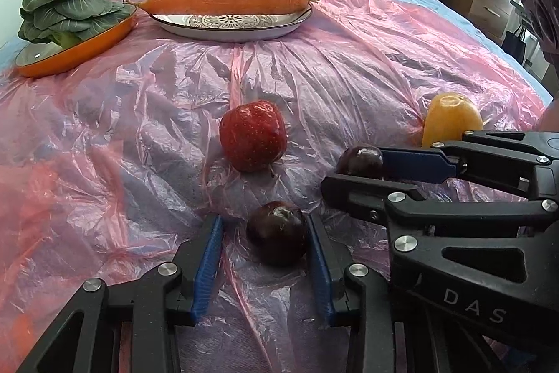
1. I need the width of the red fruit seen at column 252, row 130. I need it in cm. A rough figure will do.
Just about 3 centimetres.
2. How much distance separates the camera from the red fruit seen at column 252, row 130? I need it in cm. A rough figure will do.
12 centimetres, roughly.
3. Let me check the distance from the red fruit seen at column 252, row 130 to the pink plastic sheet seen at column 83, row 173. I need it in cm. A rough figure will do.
I get 9 centimetres.
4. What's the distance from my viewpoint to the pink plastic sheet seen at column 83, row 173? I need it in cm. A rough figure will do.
It's about 11 centimetres away.
